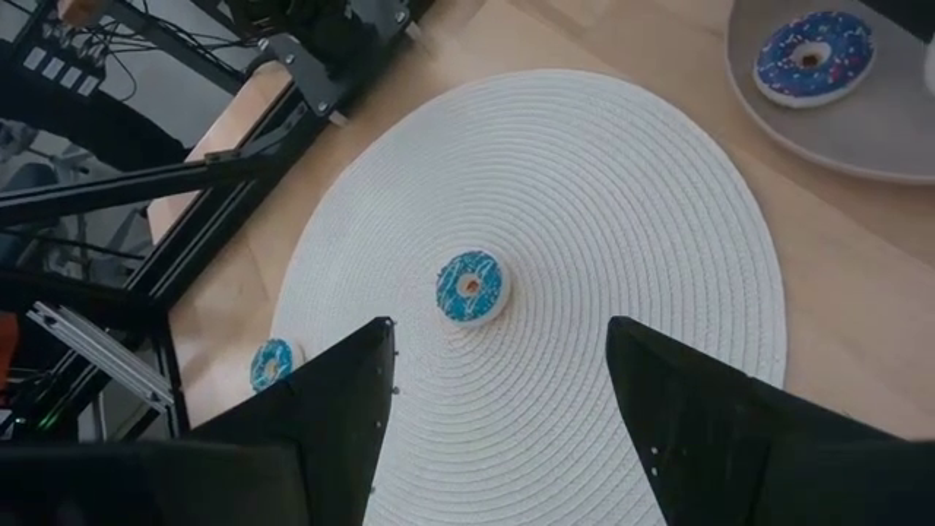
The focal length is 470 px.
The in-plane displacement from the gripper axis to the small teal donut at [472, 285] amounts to 0.8 cm left and 6.2 cm down.
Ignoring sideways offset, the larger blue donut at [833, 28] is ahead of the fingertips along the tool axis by 16.3 cm.
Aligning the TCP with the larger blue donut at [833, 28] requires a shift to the right.
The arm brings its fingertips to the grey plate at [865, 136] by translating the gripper 17.9 cm right, 3.4 cm up and 13.4 cm forward.
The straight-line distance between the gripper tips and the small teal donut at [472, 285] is 18.7 cm.
